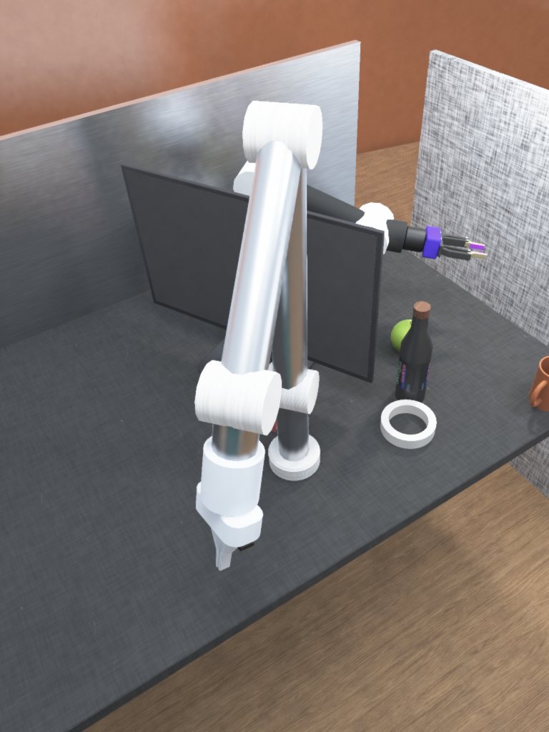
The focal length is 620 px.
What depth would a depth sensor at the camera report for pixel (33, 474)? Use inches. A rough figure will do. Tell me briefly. The depth of pixel (33, 474) is 46 inches.
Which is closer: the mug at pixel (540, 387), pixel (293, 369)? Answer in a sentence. Comparing the mug at pixel (540, 387) and pixel (293, 369), the smaller distance from the camera belongs to pixel (293, 369).
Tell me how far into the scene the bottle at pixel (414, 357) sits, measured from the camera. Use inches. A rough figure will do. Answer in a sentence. From the lens, the bottle at pixel (414, 357) is about 46 inches away.
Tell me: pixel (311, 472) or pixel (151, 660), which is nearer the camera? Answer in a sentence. When pixel (311, 472) and pixel (151, 660) are compared by distance to the camera, the closer is pixel (151, 660).
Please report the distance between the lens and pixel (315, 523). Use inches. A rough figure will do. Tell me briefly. The z-distance from the camera to pixel (315, 523) is 42 inches.
